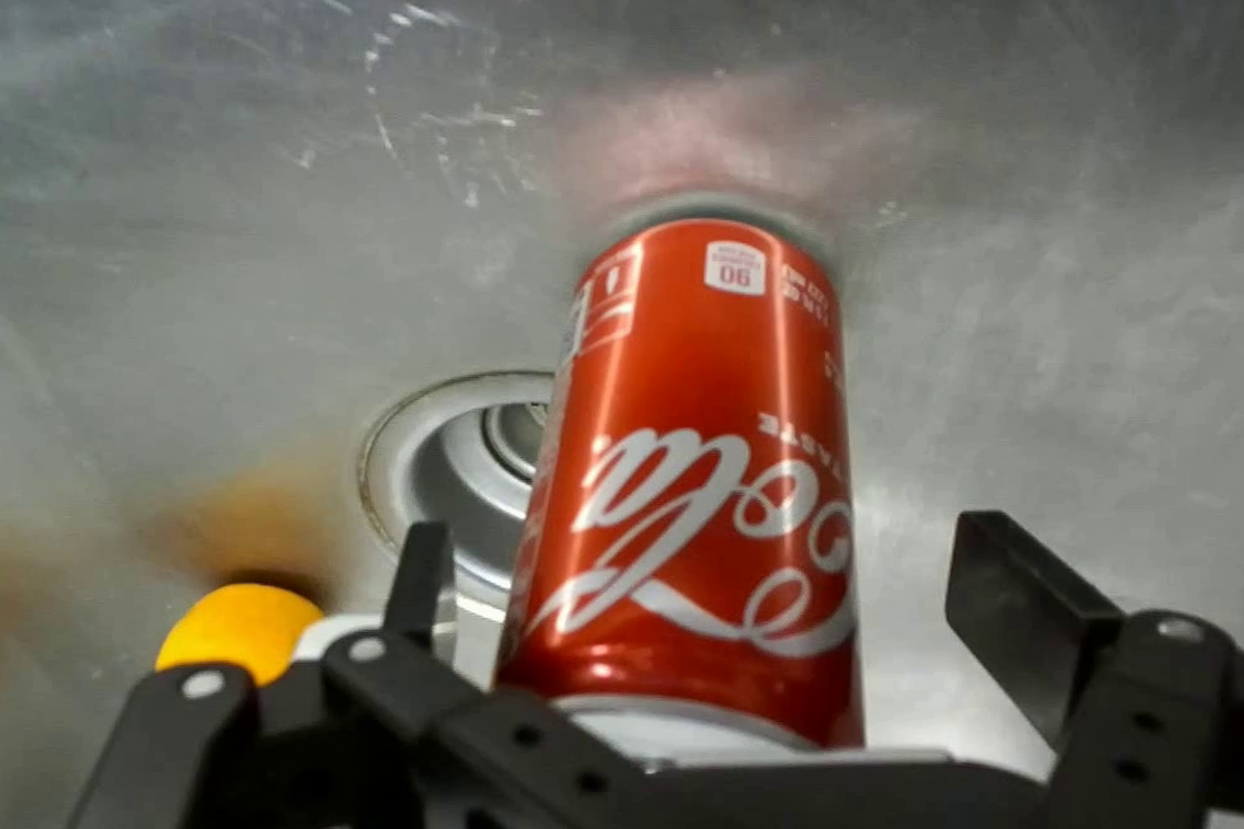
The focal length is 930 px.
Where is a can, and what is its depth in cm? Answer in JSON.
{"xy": [698, 481], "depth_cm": 13.9}
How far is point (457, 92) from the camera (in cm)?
17.1
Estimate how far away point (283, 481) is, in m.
0.270
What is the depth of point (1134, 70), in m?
0.150
